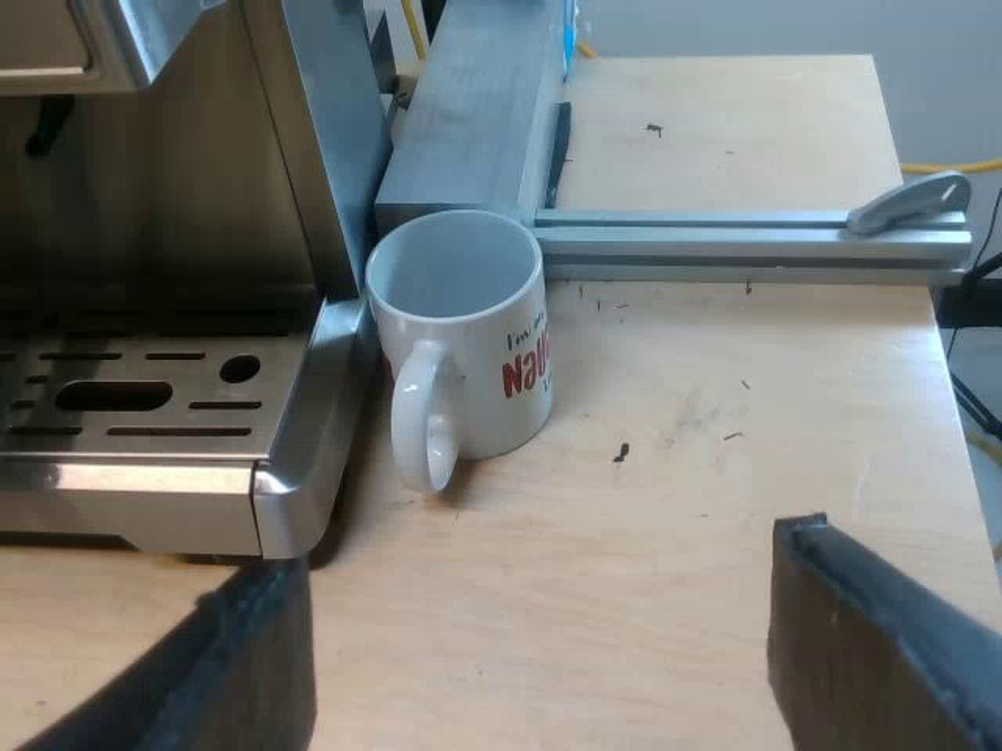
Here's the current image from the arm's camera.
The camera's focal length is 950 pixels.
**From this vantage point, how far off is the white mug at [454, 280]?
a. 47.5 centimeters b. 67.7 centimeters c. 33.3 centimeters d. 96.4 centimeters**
a. 47.5 centimeters

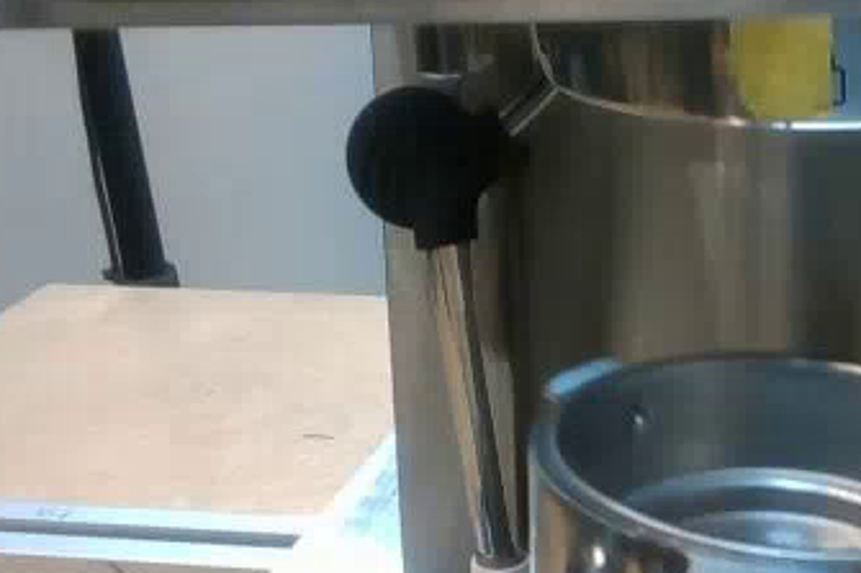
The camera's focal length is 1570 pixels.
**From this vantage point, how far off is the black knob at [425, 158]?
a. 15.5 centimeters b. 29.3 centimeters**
b. 29.3 centimeters

